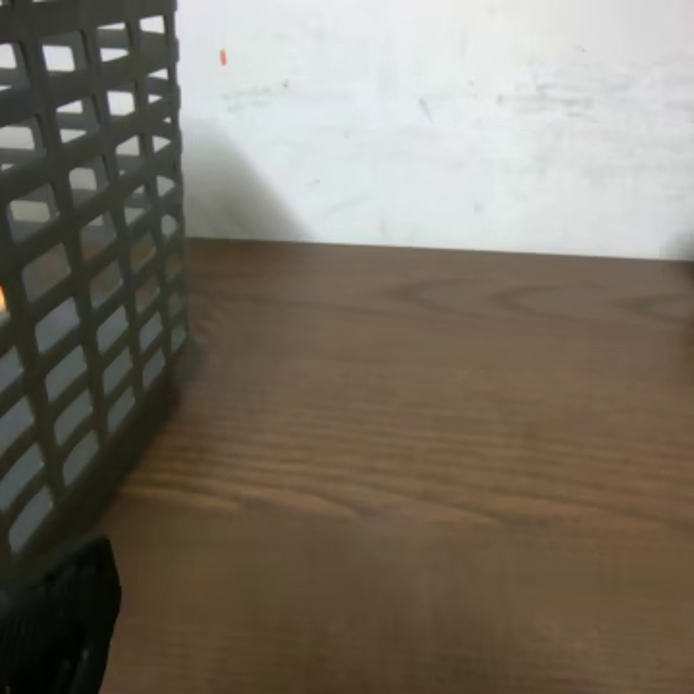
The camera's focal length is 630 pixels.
Lateral alignment with the grey basket at <2, 209>: which direction should the gripper move?
=> Left
down or up in the image to keep the gripper away from the grey basket at <2, 209>?
=> Down
